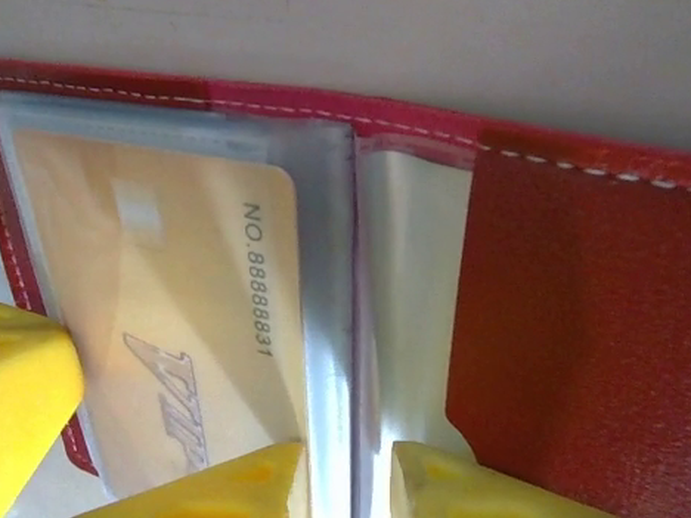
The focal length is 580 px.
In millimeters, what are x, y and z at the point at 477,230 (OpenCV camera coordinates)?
(15, -3, 68)

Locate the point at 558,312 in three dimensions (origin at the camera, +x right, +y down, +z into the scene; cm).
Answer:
(2.4, 0.6, 6.6)

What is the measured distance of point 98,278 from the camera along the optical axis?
0.318ft

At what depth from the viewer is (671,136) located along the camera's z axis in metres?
0.061

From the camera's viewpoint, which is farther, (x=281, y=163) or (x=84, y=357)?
(x=84, y=357)

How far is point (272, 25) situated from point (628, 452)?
0.071 m

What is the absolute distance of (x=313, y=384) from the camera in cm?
8.4

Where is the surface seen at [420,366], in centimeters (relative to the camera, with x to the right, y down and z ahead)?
(1.0, 1.5, 8.0)

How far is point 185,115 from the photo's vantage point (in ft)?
0.251

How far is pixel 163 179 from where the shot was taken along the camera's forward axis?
0.080 metres

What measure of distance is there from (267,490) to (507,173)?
0.159 ft

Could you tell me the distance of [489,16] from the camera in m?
0.064

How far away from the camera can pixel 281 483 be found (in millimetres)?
75

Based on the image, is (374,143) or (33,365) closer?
(374,143)

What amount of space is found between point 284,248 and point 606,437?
0.152 feet

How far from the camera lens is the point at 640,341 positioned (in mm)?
64

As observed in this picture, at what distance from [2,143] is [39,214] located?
13 mm

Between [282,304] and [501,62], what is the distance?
4.1cm

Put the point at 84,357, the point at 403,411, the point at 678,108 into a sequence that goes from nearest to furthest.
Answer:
the point at 678,108 < the point at 403,411 < the point at 84,357

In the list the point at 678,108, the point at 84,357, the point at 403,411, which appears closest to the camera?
the point at 678,108

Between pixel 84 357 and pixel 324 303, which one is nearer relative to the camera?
pixel 324 303

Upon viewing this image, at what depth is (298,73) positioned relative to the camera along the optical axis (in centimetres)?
7.9
